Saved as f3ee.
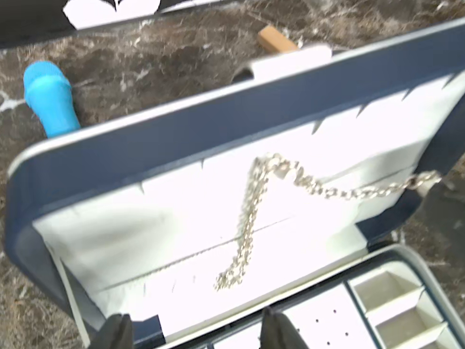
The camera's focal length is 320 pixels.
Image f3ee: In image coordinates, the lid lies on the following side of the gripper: left.
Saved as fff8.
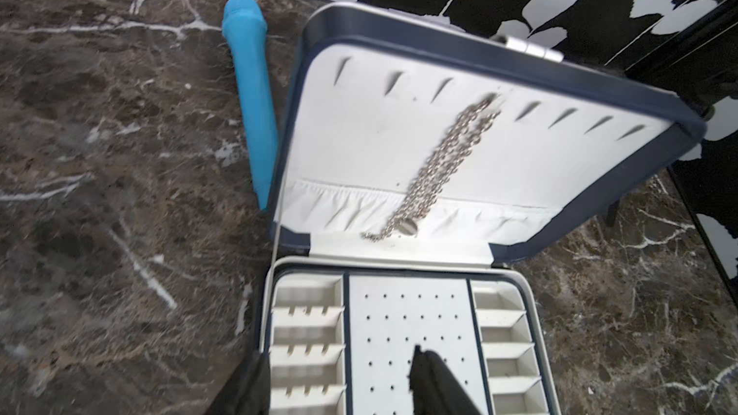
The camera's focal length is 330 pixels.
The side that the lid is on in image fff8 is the right.
